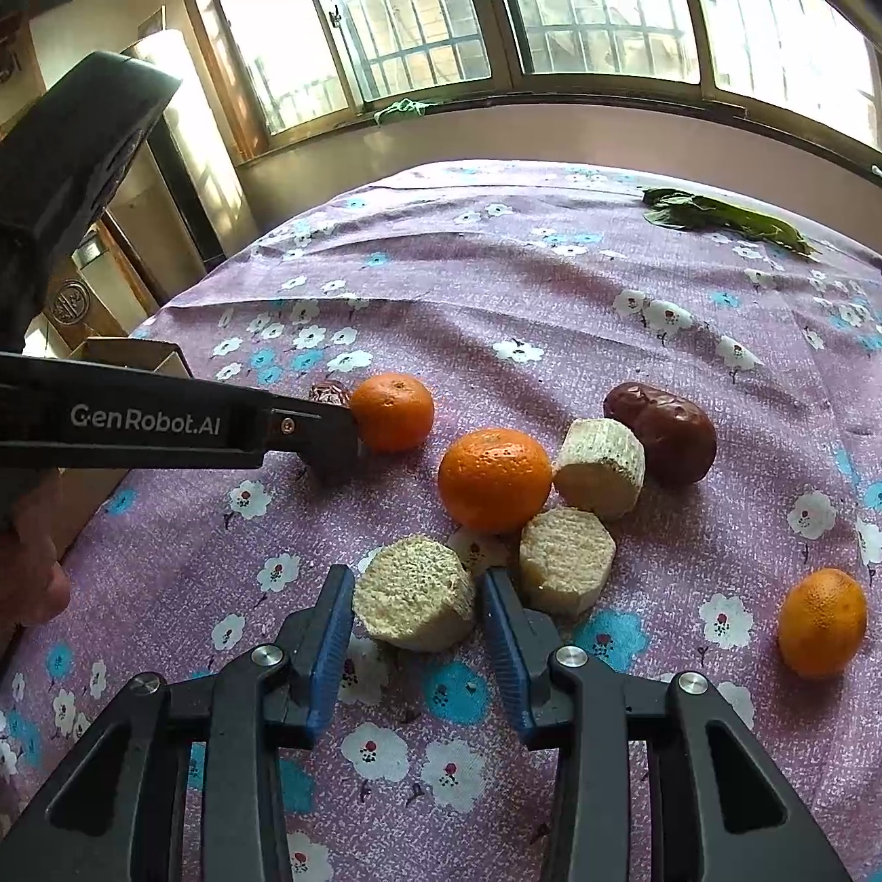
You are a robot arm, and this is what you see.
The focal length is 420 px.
Operator: I'd like to know the distance between the purple flowered cloth @ (523,289) and the orange @ (493,473). Use centimetres.
Robot: 17.0 cm
Operator: Quick one: is the orange @ (493,473) under 2 cm wide? Answer yes or no.
Robot: no
Operator: How far is the purple flowered cloth @ (523,289) from me, looking through this camera? Use centimetres.
Robot: 23.9 cm
